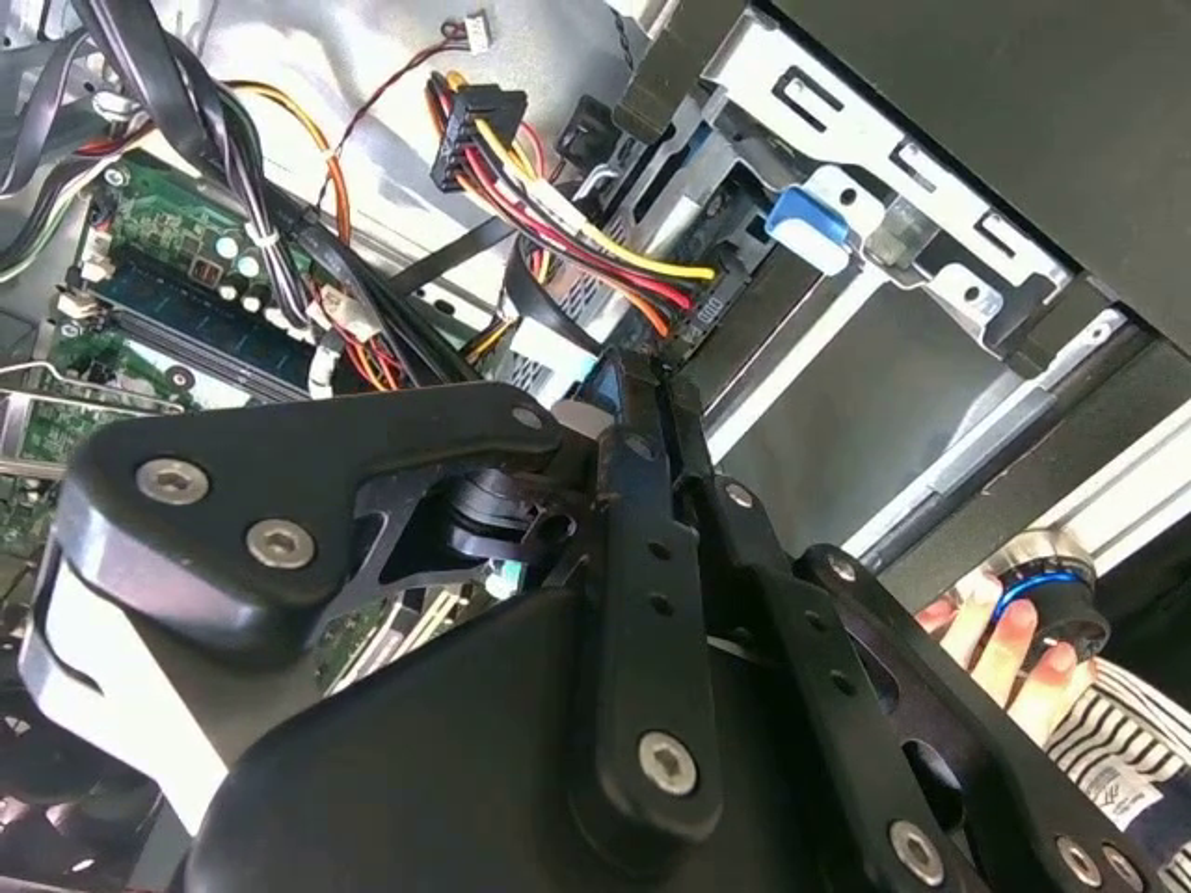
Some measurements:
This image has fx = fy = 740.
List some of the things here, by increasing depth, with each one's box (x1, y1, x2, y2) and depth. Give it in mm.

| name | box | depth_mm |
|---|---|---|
| black cable connector | [432, 84, 527, 193] | 150 |
| multicolored wire bundle | [426, 73, 716, 337] | 153 |
| black cable connector | [555, 95, 623, 175] | 245 |
| multicolored wire bundle | [229, 82, 400, 391] | 263 |
| green circuit board | [104, 154, 268, 288] | 274 |
| green circuit board | [20, 324, 199, 463] | 326 |

